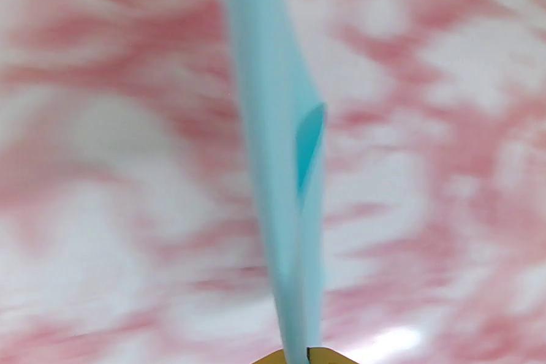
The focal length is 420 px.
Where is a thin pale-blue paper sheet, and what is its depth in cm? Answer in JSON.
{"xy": [281, 105], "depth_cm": 19.7}
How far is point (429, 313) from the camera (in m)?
0.209
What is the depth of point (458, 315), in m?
0.215
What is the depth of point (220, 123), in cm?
18.0
